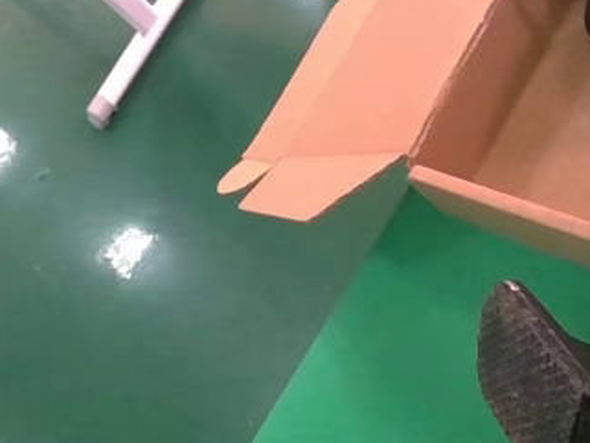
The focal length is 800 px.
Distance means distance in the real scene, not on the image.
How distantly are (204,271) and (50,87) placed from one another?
72.8cm

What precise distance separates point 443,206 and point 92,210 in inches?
54.32

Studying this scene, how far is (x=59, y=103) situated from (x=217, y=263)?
67.1 cm

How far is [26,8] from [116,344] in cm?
103.7

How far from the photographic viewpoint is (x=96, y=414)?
4.827 ft

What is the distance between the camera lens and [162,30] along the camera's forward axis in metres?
1.68

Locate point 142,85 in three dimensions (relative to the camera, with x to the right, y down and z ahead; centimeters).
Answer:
(-33.5, -29.5, 172.8)

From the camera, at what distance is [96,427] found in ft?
4.79

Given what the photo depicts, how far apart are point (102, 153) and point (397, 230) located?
139.4 cm

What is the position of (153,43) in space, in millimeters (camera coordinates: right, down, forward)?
(-302, -375, 1679)

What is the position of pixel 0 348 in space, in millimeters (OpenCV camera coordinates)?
(-640, 275, 1657)

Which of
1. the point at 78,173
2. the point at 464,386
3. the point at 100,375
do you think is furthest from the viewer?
the point at 78,173

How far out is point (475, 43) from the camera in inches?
14.66

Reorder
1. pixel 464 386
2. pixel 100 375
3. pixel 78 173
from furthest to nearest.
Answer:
pixel 78 173
pixel 100 375
pixel 464 386

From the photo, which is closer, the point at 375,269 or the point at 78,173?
the point at 375,269

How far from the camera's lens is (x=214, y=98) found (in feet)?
5.30

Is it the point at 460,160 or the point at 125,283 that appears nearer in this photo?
the point at 460,160

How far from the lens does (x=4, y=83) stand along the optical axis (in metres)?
1.99

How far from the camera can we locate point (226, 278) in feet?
4.76

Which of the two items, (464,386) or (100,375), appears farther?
(100,375)

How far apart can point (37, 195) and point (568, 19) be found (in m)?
1.55

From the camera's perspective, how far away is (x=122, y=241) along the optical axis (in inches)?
62.99

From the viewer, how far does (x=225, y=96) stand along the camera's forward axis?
1.60 meters
